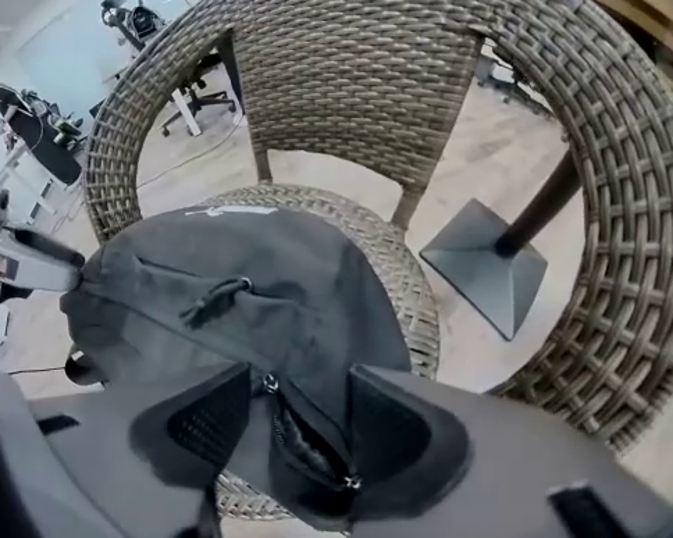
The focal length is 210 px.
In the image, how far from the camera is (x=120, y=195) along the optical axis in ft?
0.629

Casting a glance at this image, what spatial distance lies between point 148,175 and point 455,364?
6.042 ft

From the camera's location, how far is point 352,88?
17.9cm

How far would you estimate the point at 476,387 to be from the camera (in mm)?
503

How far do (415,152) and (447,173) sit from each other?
33.44 inches

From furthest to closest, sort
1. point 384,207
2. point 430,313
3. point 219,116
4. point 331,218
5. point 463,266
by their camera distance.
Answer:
point 219,116 > point 384,207 > point 463,266 > point 331,218 > point 430,313

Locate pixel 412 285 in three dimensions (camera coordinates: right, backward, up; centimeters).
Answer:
(8.6, -23.4, -1.9)

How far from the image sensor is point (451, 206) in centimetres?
77.3

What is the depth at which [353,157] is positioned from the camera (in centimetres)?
23.9

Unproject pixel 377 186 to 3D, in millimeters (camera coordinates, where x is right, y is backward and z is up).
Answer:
(177, -843, 340)

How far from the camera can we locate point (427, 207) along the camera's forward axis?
2.530ft

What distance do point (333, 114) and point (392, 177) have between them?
0.100 metres

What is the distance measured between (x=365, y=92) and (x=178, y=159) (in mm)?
1433

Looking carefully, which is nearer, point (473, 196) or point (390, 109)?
point (390, 109)

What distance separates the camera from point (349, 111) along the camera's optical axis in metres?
0.198

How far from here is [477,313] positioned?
1.943 ft

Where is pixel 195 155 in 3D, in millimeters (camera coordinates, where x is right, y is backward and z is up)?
(-861, -1017, 719)

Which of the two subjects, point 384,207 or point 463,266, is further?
point 384,207

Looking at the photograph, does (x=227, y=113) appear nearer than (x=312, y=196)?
No

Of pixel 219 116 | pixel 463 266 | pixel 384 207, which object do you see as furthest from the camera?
pixel 219 116

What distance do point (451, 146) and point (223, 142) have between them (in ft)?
4.334

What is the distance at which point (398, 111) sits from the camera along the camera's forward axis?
0.175 m

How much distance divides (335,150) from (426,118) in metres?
0.115
